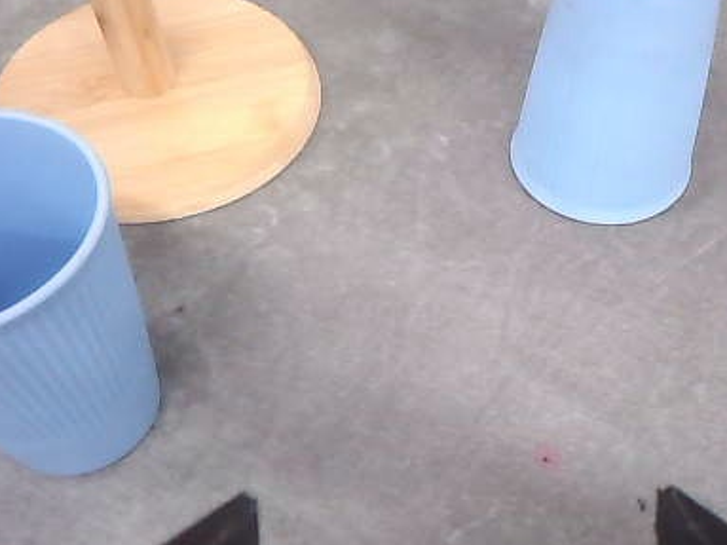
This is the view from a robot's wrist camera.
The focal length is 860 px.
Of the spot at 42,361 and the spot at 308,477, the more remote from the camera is the spot at 308,477.
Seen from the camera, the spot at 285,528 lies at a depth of 29.6 cm.
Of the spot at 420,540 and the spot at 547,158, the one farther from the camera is the spot at 547,158.
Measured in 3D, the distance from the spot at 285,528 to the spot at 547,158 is 18.5 cm.
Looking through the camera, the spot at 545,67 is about 34.7 cm away.
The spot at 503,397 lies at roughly 32.0 cm from the camera.
